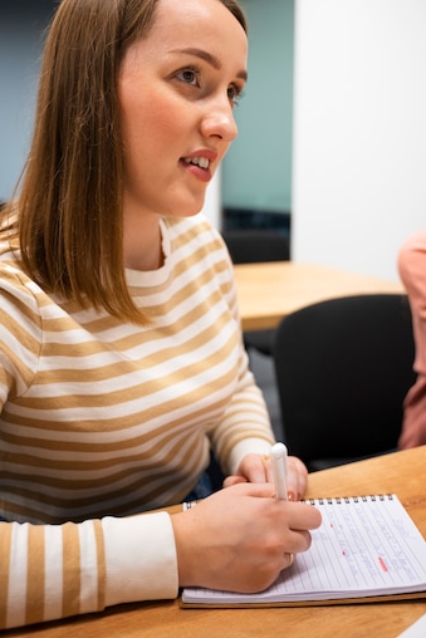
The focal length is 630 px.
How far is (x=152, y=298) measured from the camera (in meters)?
0.96

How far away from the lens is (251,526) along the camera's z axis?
655 millimetres

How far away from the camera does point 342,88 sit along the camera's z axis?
3.37 metres

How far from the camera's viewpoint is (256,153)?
4.37 m

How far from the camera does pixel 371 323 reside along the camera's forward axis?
1.46m

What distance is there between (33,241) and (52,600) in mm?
431

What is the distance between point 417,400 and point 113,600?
911 millimetres

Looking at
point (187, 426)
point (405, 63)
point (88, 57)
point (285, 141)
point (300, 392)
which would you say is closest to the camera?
point (88, 57)

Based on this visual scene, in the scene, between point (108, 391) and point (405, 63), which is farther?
point (405, 63)

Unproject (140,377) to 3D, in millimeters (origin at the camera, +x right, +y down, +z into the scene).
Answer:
(-98, 78, 855)

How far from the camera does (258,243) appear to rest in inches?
115

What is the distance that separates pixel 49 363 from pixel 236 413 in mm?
420

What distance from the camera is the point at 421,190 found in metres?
3.14

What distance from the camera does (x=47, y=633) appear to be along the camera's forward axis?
1.95 ft

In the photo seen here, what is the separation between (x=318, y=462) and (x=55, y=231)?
0.87m

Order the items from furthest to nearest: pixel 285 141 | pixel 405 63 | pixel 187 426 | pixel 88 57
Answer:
pixel 285 141 > pixel 405 63 > pixel 187 426 > pixel 88 57

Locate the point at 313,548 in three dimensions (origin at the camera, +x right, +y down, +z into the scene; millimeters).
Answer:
(112, 256, 723)

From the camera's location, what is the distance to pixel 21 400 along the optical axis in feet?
2.50

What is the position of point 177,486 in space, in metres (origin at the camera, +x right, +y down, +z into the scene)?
(-0.06, 0.27, 1.02)

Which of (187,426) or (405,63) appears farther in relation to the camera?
(405,63)

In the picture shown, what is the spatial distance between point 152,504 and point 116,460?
0.17 meters

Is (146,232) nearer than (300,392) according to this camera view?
Yes

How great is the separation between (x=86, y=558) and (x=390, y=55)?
311 cm
